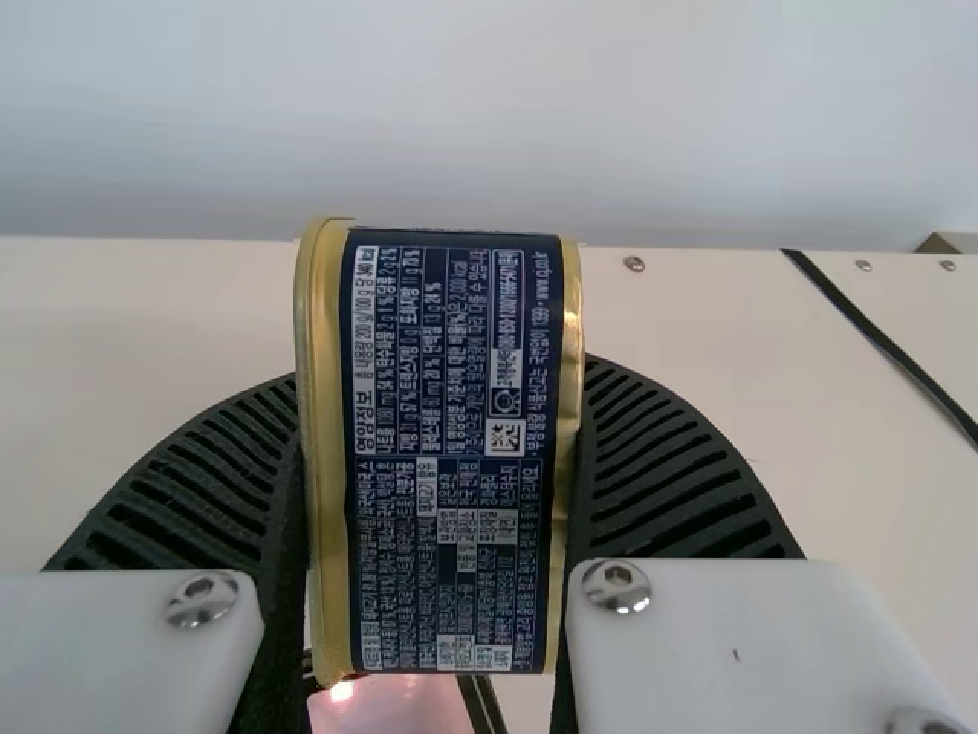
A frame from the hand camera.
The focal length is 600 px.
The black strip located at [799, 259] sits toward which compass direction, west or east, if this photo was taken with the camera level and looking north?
east
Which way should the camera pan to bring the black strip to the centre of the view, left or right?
right
